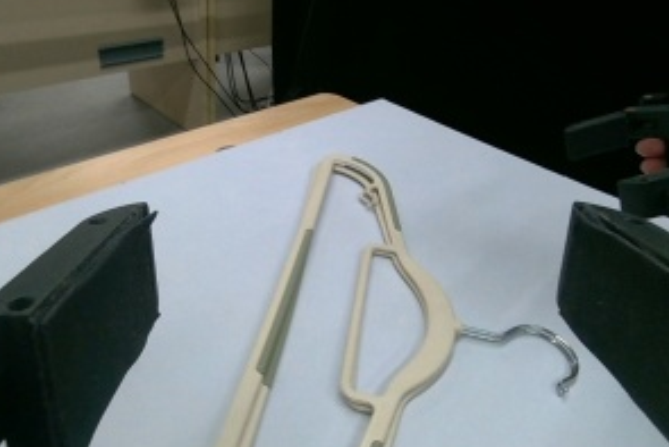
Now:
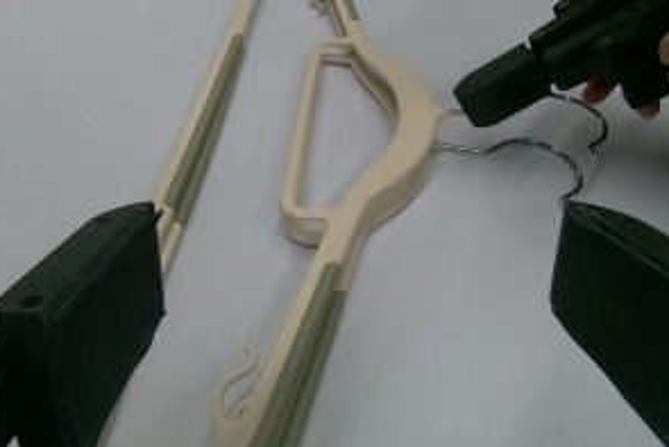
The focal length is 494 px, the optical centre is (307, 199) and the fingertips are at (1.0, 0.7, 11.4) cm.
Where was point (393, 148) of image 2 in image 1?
[425, 342]
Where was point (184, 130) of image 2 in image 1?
[269, 308]
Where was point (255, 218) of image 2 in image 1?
[321, 385]
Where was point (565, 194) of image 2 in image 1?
[562, 379]
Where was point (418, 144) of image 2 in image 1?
[443, 348]
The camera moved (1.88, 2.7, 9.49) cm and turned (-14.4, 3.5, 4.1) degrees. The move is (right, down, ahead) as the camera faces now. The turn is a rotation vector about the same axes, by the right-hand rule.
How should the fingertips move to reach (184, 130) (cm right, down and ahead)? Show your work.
Same point in image 1: (269, 308)
Lens distortion: small
With the camera's turn undone = (269, 308) rotated by (14.4, -3.5, -4.1) degrees = (243, 186)
Parallax in x = 243 - 184 = 59 px
Pixels from centre = 243 - 307 = -64 px
Depth = (focal length · move right - pixels from centre · move ahead) / parallax = (494 · 1.88 - (-64) · 9.49) / 59 = (928.72 - (-607.36)) / 59 = 1536.08 / 59 = 26.0 cm
Right of the camera = (x - centre x) · depth / focal length = (184 - 307) · 26.0 / 494 = -6.5 cm
Down from the camera = (y - centre y) · depth / focal length = (130 - 199) · 26.0 / 494 = -3.6 cm
Offset = (right, down, depth) - fingertips = (-6.5, -3.6, 26.0) - (1.0, 0.7, 11.4) = (-7.5, -4.3, 14.6) cm
Is that point where the fingertips would close? no
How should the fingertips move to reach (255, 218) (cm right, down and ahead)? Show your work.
Same point in image 1: (321, 385)
Lens distortion: small
With the camera's turn undone = (321, 385) rotated by (14.4, -3.5, -4.1) degrees = (299, 253)
Parallax in x = 299 - 255 = 44 px
Pixels from centre = 299 - 307 = -8 px
Depth = (focal length · move right - pixels from centre · move ahead) / parallax = (494 · 1.88 - (-8) · 9.49) / 44 = (928.72 - (-75.92)) / 44 = 1004.64 / 44 = 22.8 cm
Right of the camera = (x - centre x) · depth / focal length = (255 - 307) · 22.8 / 494 = -2.4 cm
Down from the camera = (y - centre y) · depth / focal length = (218 - 199) · 22.8 / 494 = 0.9 cm
Offset = (right, down, depth) - fingertips = (-2.4, 0.9, 22.8) - (1.0, 0.7, 11.4) = (-3.4, 0.2, 11.4) cm
Is that point where the fingertips would close? no
